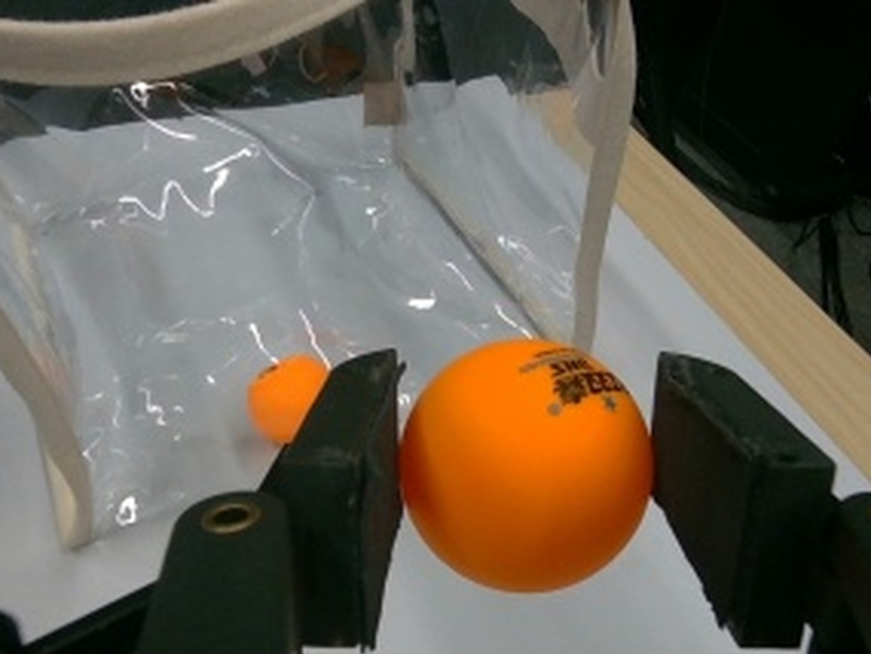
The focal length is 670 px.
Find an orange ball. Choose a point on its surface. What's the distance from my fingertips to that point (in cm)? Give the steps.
Where the fingertips would meet: pixel (524, 404), depth: about 11.2 cm
Orange ball: pixel (524, 438), depth: about 7.8 cm
Ahead = object depth - fingertip depth = 7.8 - 11.2 = -3.4 cm
Right of the fingertips: about -0.3 cm
Down from the fingertips: about 0.2 cm
Straight-line distance = sqrt(ahead^2 + right^2 + down^2) = sqrt((-3.4)^2 + (-0.3)^2 + 0.2^2) = 3.4 cm
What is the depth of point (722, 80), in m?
1.443
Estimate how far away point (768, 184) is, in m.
1.532
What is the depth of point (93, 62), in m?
0.115
